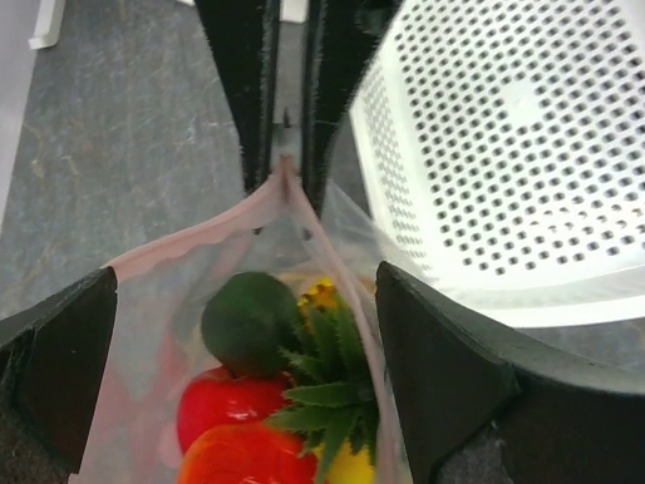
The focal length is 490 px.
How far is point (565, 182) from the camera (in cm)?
37.1
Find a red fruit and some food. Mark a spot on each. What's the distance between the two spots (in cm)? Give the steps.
Red fruit: pixel (241, 469), depth: about 22.0 cm
Food: pixel (247, 316), depth: about 26.3 cm
Gap across the image: about 6.1 cm
Depth gap = 26.3 - 22.0 = 4.3 cm
Straight-line distance = sqrt(gap across the image^2 + depth gap^2) = sqrt(6.1^2 + 4.3^2) = 7.5 cm
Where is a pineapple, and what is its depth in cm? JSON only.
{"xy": [334, 413], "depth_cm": 22.7}
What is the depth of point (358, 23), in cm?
10.3
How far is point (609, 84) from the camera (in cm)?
37.5
